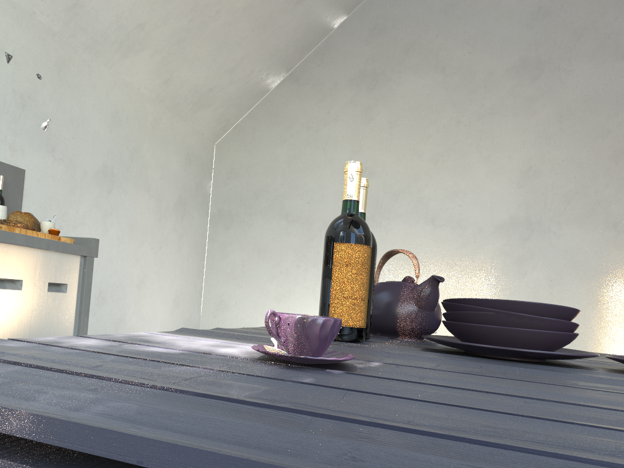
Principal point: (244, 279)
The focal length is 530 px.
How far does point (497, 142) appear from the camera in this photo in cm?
436

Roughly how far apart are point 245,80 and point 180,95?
2.30 ft

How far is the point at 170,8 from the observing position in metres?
3.61

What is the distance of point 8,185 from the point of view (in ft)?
9.70

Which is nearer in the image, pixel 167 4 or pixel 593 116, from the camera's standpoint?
pixel 167 4

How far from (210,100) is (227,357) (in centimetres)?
444

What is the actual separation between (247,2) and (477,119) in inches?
82.1

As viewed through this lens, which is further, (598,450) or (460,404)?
(460,404)

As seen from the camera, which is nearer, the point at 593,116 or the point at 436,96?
the point at 593,116

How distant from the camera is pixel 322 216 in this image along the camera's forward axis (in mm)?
4866

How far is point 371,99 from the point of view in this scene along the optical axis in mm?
4765

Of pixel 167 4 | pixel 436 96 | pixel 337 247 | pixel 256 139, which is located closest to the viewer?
pixel 337 247

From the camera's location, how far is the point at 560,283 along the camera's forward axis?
13.5 ft

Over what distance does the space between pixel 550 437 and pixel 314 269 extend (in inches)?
180

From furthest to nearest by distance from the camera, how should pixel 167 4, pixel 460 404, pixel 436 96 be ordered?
pixel 436 96
pixel 167 4
pixel 460 404

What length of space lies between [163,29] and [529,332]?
3.53 metres

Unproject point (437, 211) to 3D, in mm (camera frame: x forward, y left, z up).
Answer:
(4494, -1622, 576)

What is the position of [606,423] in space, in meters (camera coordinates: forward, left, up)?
(0.39, -0.27, -0.11)

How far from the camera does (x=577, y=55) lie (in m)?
4.18

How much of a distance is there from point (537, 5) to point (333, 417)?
5.15 metres

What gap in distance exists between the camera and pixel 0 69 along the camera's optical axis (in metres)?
2.87

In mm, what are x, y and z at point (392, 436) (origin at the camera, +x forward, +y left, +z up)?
(291, -79, -85)

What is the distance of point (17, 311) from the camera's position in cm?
238
